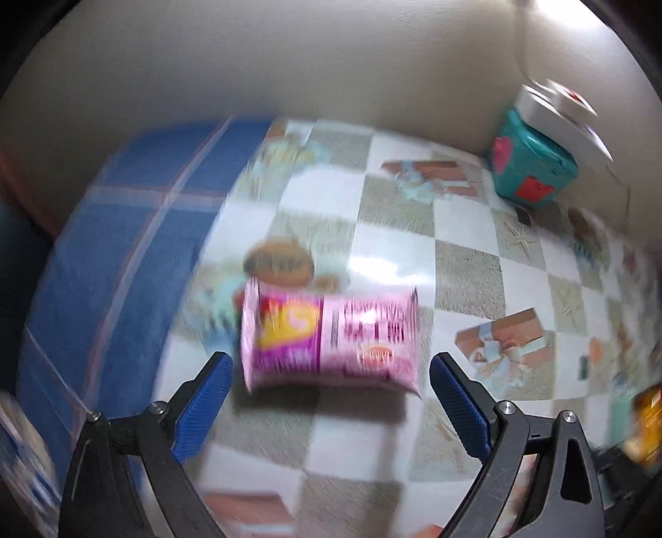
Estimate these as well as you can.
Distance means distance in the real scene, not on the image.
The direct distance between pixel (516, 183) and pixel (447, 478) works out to 27 centimeters.
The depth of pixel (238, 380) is 15 centimeters.
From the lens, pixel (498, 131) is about 21 centimeters away.
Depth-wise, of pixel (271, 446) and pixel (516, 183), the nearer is pixel (271, 446).
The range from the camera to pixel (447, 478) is 12 centimeters.
